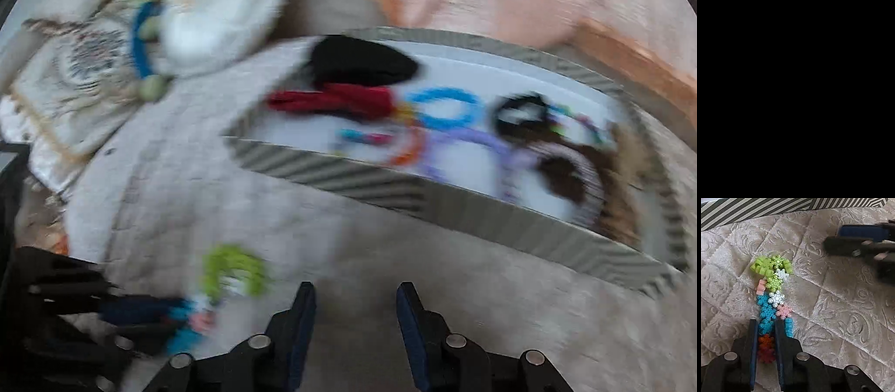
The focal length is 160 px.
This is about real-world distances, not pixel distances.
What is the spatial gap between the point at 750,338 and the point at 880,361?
4.33 inches

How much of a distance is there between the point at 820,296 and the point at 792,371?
7.1cm

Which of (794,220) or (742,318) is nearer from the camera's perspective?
(742,318)

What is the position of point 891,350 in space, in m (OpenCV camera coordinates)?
(0.089, 0.051, 0.129)

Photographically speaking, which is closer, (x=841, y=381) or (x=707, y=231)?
(x=841, y=381)

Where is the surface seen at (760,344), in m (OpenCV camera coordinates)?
(-0.024, 0.033, 0.103)

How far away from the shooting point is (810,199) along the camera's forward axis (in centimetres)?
15.4

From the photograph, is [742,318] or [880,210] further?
[880,210]

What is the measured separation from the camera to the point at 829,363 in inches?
4.44

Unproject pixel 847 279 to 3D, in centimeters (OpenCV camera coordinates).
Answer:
(4.6, -1.3, 14.5)

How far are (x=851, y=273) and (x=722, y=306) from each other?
0.116 meters

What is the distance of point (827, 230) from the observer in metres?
0.166

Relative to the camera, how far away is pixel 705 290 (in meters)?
0.110

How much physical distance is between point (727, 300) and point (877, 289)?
0.136 m

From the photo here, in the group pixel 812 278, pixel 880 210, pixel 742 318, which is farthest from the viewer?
pixel 880 210

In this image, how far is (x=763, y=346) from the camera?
102 millimetres

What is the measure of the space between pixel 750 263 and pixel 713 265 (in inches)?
1.19

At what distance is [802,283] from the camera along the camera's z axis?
0.435 ft

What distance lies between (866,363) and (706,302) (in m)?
0.134

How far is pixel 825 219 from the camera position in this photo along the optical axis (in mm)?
174

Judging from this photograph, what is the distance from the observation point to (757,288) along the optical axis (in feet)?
0.393

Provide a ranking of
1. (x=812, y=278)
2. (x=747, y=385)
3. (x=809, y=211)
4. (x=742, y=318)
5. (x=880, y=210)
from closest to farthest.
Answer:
(x=747, y=385), (x=742, y=318), (x=812, y=278), (x=809, y=211), (x=880, y=210)

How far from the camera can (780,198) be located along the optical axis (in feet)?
0.446
